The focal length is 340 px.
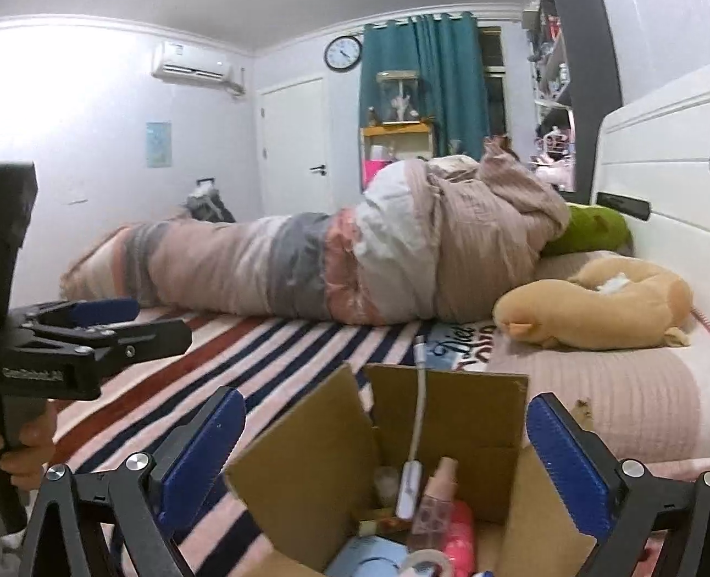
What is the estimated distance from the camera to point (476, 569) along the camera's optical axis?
0.20 meters

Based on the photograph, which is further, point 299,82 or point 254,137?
point 254,137

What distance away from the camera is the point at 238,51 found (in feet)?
9.74

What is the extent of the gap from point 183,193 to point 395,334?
2.80m

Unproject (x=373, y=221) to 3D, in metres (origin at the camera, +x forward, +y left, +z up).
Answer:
(0.685, -0.037, 0.137)

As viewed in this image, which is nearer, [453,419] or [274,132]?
[453,419]

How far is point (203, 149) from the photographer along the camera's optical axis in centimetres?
288.2

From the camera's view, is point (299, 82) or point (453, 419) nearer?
point (453, 419)

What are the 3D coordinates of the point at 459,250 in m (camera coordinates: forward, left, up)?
(0.632, -0.202, 0.075)

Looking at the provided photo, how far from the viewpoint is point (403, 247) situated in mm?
647

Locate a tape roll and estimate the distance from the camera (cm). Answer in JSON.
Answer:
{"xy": [427, 569], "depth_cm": 19.6}

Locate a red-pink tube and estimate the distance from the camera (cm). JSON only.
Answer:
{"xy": [460, 536], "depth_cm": 22.1}

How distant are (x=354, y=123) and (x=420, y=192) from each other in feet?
9.28

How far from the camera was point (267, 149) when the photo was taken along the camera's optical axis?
11.553 feet

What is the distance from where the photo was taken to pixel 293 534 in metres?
0.20

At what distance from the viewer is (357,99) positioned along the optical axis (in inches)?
117.48

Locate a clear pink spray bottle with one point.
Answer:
[434, 504]

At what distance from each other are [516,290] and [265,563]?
49.7 cm

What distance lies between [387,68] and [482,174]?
105.87 inches

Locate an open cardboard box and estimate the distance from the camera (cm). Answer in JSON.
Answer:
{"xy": [323, 477], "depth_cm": 23.2}

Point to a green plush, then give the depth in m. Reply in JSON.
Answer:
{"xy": [598, 229], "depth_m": 0.678}

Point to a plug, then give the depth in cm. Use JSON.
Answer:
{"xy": [417, 432], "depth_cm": 26.2}

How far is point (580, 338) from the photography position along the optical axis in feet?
1.28
